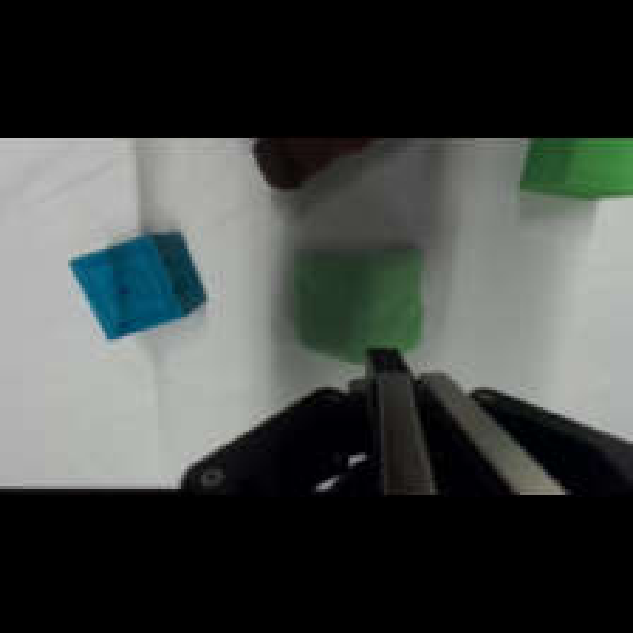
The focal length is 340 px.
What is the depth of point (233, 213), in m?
0.26
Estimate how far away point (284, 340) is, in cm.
28.6
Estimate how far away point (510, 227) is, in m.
0.27
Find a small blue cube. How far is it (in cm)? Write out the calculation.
Pixel: (148, 281)
Edge pixels: (126, 243), (154, 326)
Size in the image = sqrt((154 - 126)^2 + (326 - 243)^2) = 88 px
Real size ≈ 5.6 cm
Distance = focal length * real size / size in the image = 340 * 5.6 / 88 = 21.6 cm
